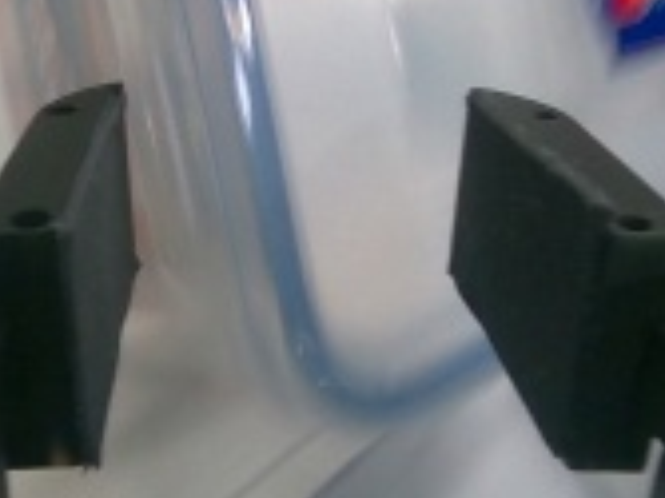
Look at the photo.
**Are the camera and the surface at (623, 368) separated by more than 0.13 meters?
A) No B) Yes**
A)

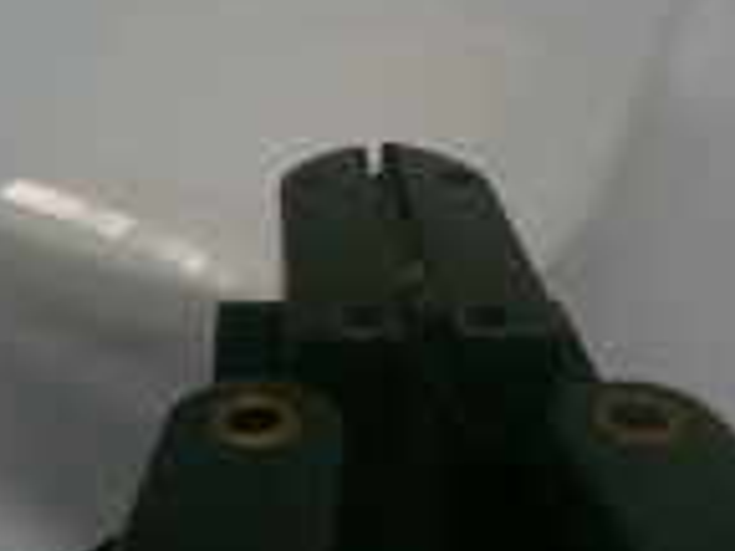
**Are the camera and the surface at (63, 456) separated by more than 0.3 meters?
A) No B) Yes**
A)

